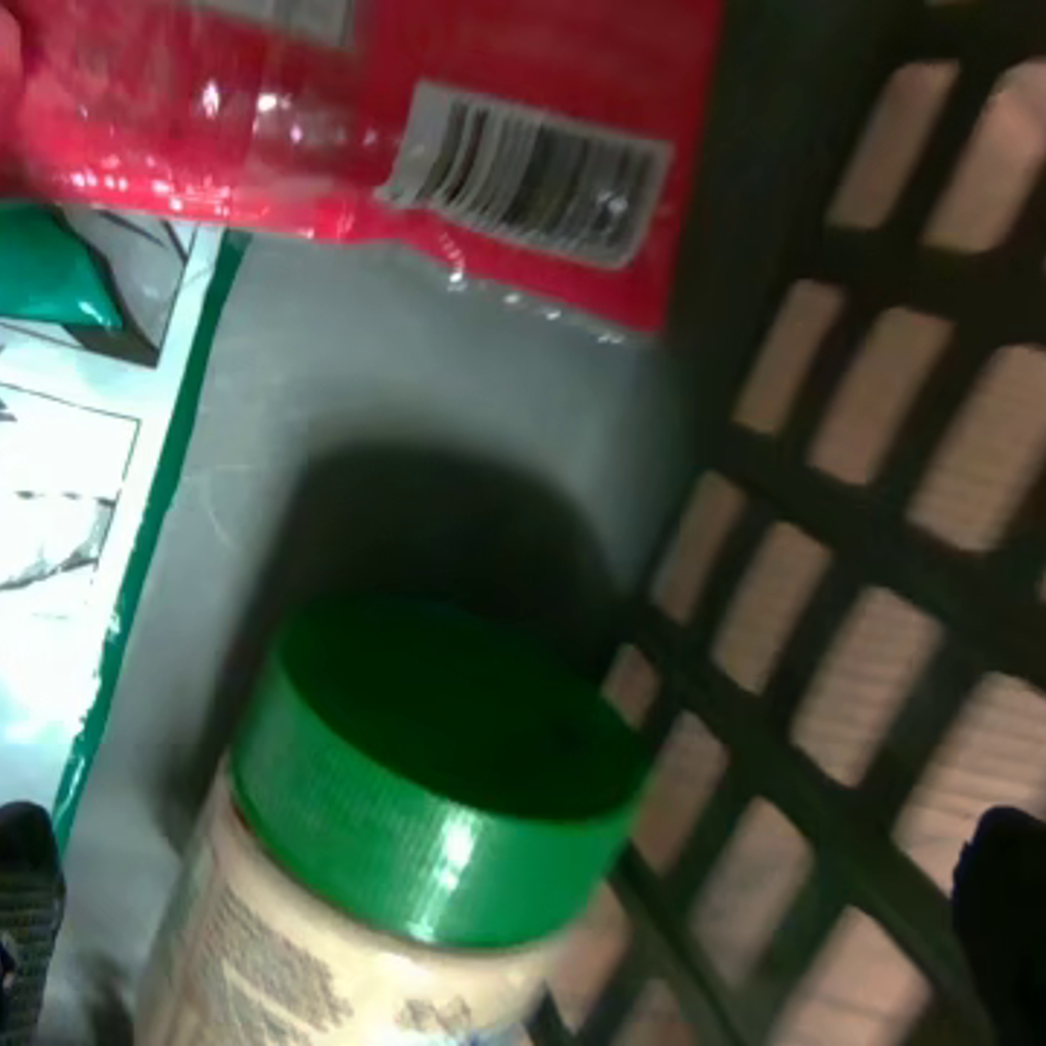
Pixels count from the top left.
Tell me the width of the barcode seen at [524, 172] in the real world. Measure in centimeters.
Around 2.0 centimetres
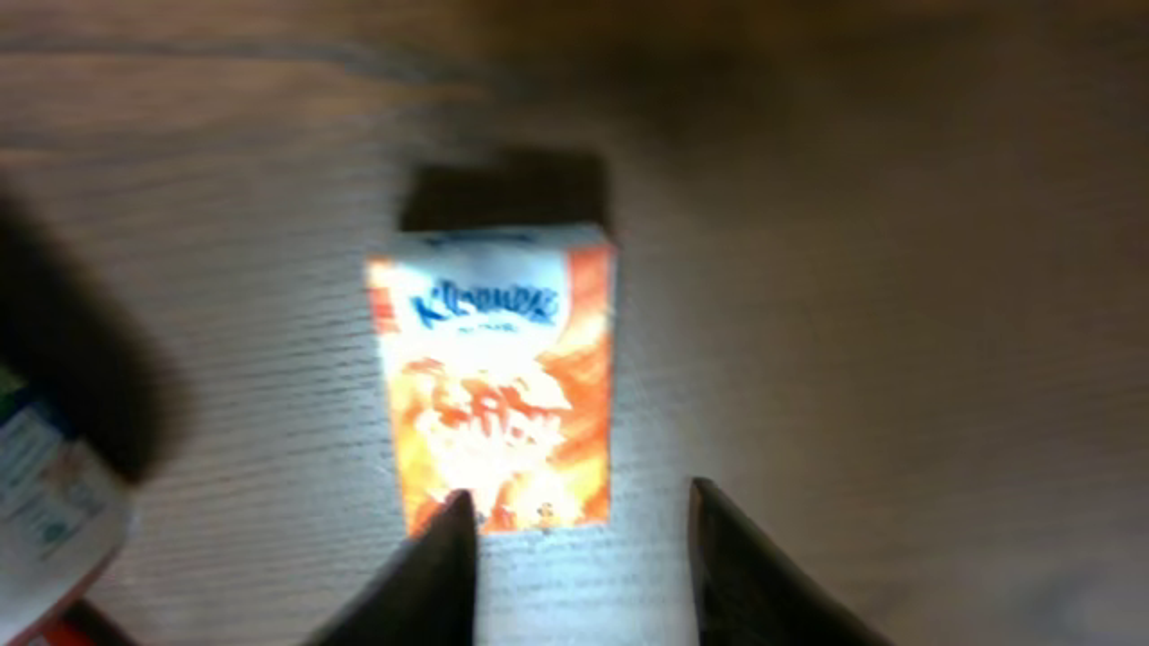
Tell me the width of the red packet seen at [492, 298] in the real world. Measure in centimeters.
Around 4.8 centimetres
